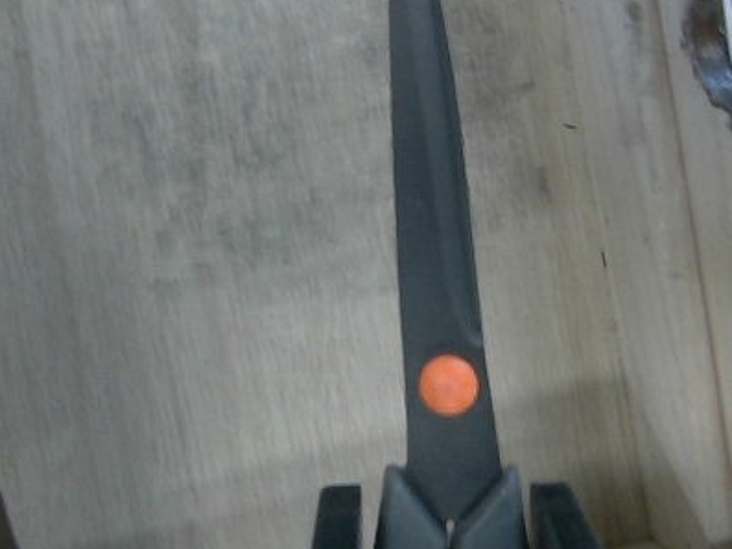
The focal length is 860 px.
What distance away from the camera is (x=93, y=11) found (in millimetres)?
233

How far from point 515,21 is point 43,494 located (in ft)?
0.637

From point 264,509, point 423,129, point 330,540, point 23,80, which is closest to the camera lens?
point 330,540

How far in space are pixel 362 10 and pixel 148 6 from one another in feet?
0.199

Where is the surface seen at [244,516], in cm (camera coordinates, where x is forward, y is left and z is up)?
(25.6, 3.6, -7.1)

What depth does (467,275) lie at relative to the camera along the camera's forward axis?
15.7 cm

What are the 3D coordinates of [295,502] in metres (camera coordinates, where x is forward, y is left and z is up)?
(0.258, 0.021, -0.067)

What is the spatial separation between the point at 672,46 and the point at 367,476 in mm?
150

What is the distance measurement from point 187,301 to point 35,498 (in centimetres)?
6.9

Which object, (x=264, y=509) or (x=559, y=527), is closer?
(x=559, y=527)

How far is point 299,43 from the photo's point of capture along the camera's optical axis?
24.4 cm

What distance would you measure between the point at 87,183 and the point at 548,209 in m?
0.136

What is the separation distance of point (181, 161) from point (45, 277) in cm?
4.9

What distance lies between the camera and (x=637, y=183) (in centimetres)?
24.2

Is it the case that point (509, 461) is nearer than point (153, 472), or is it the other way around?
point (153, 472)

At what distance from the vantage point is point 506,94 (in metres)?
0.258

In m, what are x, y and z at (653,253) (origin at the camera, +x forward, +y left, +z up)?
(0.244, -0.082, 0.006)

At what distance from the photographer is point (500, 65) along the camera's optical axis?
0.256 meters

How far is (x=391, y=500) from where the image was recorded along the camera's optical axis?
152 millimetres

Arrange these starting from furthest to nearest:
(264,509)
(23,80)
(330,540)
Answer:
(264,509)
(23,80)
(330,540)

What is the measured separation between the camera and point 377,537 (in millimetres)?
152

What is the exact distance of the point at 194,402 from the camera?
0.817ft

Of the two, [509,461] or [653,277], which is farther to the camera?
[509,461]
